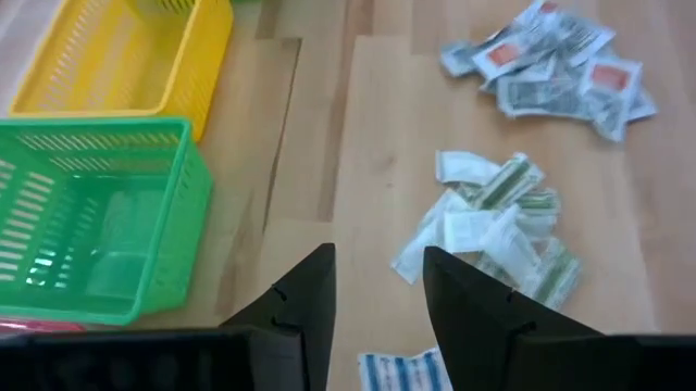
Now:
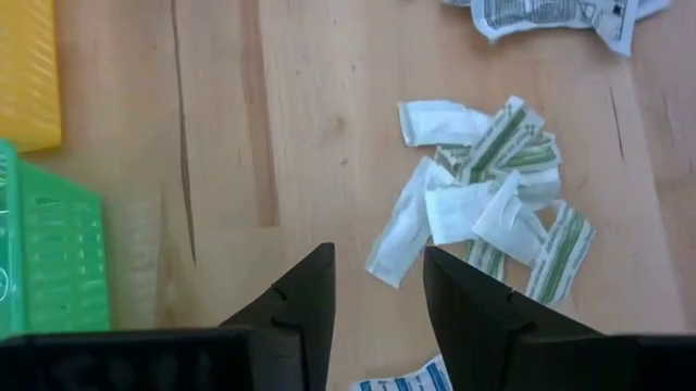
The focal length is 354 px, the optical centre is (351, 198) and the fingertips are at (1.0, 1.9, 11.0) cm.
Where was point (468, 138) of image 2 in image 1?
[483, 180]
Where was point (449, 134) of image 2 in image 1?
[470, 175]
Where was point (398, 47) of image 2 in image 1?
[443, 115]
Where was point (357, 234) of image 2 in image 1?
[388, 237]
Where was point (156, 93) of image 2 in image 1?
[267, 123]
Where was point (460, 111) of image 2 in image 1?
[480, 161]
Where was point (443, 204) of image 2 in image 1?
[456, 222]
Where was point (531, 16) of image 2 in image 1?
[544, 106]
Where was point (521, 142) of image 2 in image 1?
[525, 188]
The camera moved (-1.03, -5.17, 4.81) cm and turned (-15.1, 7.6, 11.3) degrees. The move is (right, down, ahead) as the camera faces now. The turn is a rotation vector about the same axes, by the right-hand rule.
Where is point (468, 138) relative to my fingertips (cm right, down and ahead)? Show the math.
Same point in image 1: (483, 180)
Lens distortion: small
With the camera's turn undone = (483, 180) rotated by (15.1, -7.6, -11.3) degrees = (422, 64)
Disparity in y = 64 - 138 = -74 px
Pixels from centre = 64 - 198 = -134 px
Depth = (focal length · move down - pixels from centre · move ahead) / disparity = (354 · (-5.17) - (-134) · 4.81) / (-74) = (-1830.18 - (-644.54)) / (-74) = -1185.64 / (-74) = 16.0 cm
Right of the camera = (x - centre x) · depth / focal length = (468 - 351) · 16.0 / 354 = 5.3 cm
Down from the camera = (y - centre y) · depth / focal length = (138 - 198) · 16.0 / 354 = -2.7 cm
Offset = (right, down, depth) - fingertips = (5.3, -2.7, 16.0) - (1.0, 1.9, 11.0) = (4.3, -4.6, 5.0) cm
If I closed now, would that point be between the fingertips? no
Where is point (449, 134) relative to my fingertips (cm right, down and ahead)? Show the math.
Same point in image 1: (470, 175)
Lens distortion: small
With the camera's turn undone = (470, 175) rotated by (15.1, -7.6, -11.3) degrees = (409, 61)
Disparity in y = 61 - 134 = -73 px
Pixels from centre = 61 - 198 = -137 px
Depth = (focal length · move down - pixels from centre · move ahead) / disparity = (354 · (-5.17) - (-137) · 4.81) / (-73) = (-1830.18 - (-658.97)) / (-73) = -1171.21 / (-73) = 16.0 cm
Right of the camera = (x - centre x) · depth / focal length = (449 - 351) · 16.0 / 354 = 4.4 cm
Down from the camera = (y - centre y) · depth / focal length = (134 - 198) · 16.0 / 354 = -2.9 cm
Offset = (right, down, depth) - fingertips = (4.4, -2.9, 16.0) - (1.0, 1.9, 11.0) = (3.4, -4.8, 5.0) cm
If I closed now, would that point be between the fingertips? no
